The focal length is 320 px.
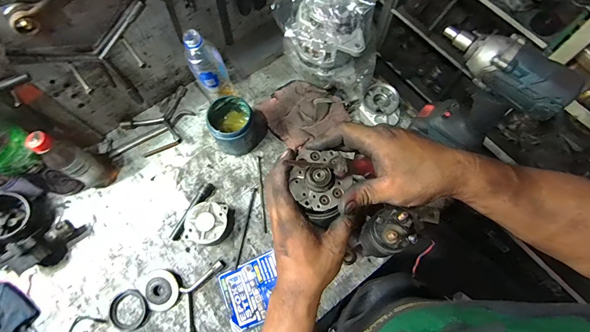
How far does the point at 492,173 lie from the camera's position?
327 millimetres

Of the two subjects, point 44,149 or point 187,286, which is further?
point 187,286

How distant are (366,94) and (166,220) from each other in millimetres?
513

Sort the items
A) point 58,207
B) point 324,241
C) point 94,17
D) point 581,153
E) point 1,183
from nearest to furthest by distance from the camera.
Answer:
point 324,241 → point 94,17 → point 1,183 → point 58,207 → point 581,153

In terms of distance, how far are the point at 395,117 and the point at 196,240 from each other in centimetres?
48.8

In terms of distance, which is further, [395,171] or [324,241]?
[324,241]

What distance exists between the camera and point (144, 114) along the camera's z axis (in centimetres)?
74.6

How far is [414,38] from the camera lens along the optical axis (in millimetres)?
1550

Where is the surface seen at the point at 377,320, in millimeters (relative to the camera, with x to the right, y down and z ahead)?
(105, 195, 410)

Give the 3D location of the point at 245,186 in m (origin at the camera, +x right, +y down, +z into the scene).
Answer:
(-0.104, 0.042, 0.677)

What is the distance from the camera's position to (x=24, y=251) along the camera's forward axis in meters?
0.555

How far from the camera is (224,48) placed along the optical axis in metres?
0.718

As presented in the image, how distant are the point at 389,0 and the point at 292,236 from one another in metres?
1.466

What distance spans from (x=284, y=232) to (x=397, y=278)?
0.358 metres

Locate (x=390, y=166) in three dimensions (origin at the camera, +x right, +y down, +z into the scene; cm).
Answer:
(9.6, 0.0, 32.6)

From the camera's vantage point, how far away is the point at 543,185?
33.9 cm

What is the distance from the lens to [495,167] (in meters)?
0.330

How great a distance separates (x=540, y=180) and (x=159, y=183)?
2.099ft

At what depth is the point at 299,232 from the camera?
35.0 centimetres

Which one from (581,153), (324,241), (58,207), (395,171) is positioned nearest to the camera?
(395,171)

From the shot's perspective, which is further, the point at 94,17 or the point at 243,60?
the point at 243,60

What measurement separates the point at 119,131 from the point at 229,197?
30.3 centimetres

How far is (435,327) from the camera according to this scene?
1.113 feet
